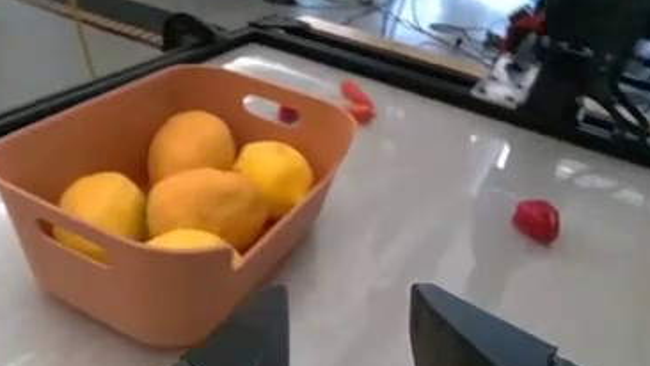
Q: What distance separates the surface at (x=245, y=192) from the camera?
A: 34.7 centimeters or so.
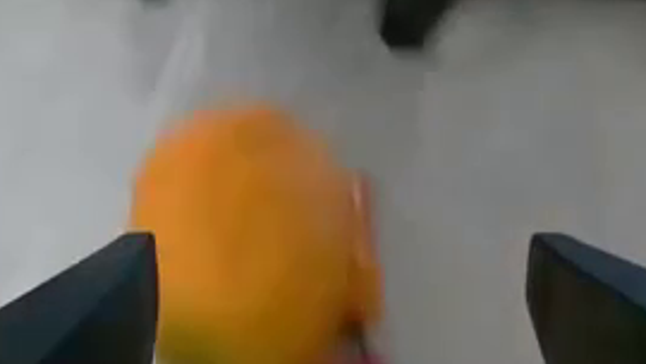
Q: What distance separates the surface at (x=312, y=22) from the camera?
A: 27.8 centimeters or so.
